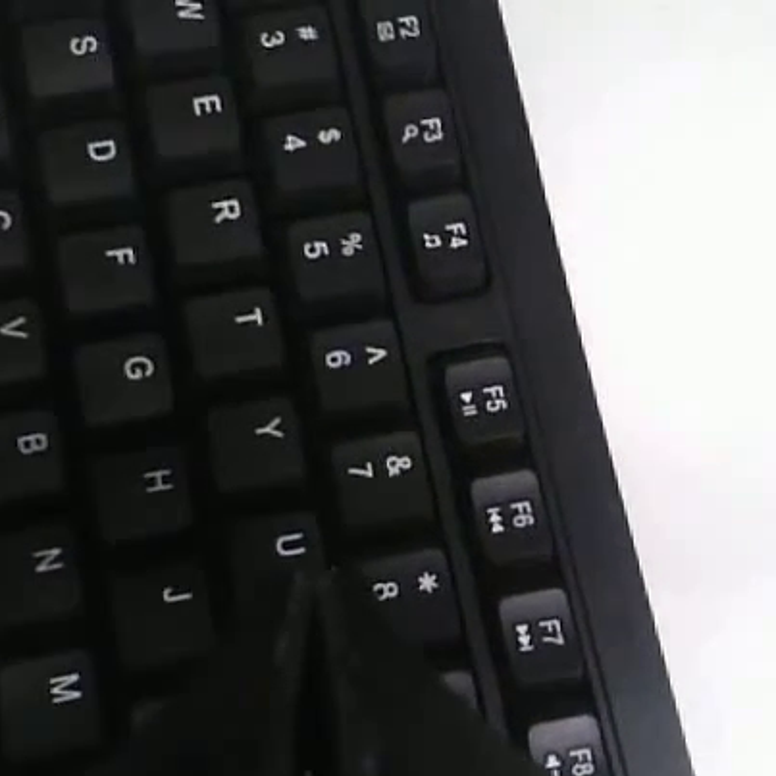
Which way should the gripper drift, left or right, to steer clear of the key near (255, 438)?
Right
If only the right half of the picture were kept, would the part of the keyboard near (128, 312) be cropped out?
Yes
As a diptych made by cutting this image in two, which panel omits the part of the keyboard near (128, 312), right or left?
Right
